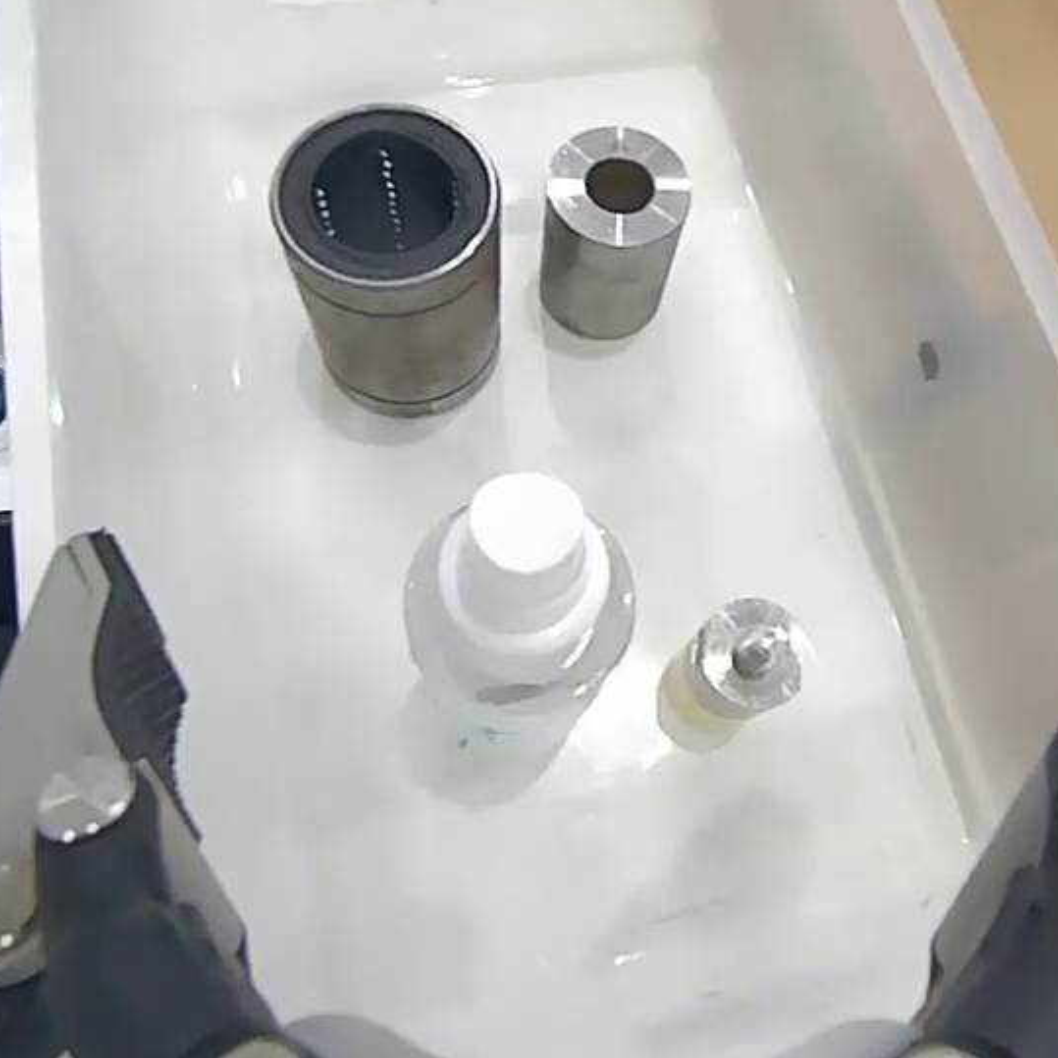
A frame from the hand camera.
Operator: How much does the bushing measure along its longest side (centimetres)? Tell me briefly.
Robot: Around 6.0 cm, longest side.
Operator: Is the bearing or is the bushing the farther one from the camera? Answer in a sentence.
Robot: It would be the bushing.
Operator: Estimate the bushing's real width, not how big it looks in the image. I need it in centimetres. Answer in a sentence.
Robot: I'd say 3.4 cm.
